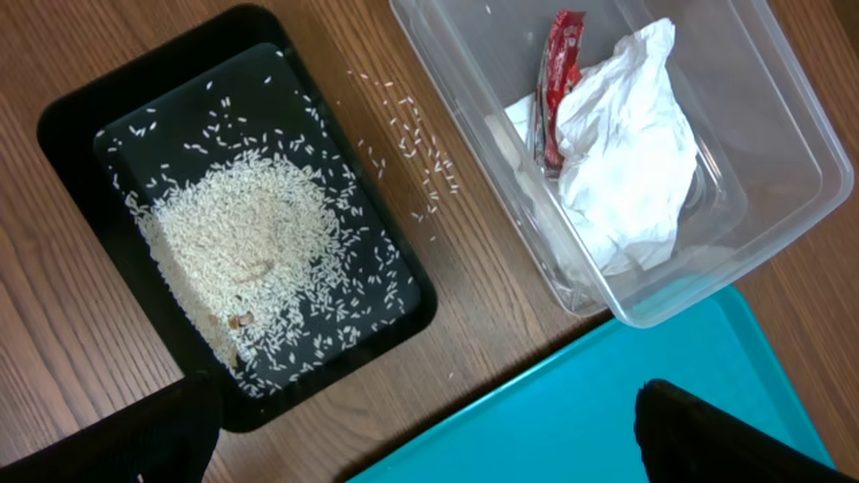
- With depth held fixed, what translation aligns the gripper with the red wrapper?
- right: 10.0 centimeters / up: 4.3 centimeters
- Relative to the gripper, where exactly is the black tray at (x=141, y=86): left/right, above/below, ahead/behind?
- left: 22.1 centimeters / up: 3.5 centimeters / forward: 27.7 centimeters
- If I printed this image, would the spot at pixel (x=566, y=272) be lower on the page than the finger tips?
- no
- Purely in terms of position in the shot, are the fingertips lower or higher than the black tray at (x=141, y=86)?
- lower
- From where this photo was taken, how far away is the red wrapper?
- 34.2 centimeters
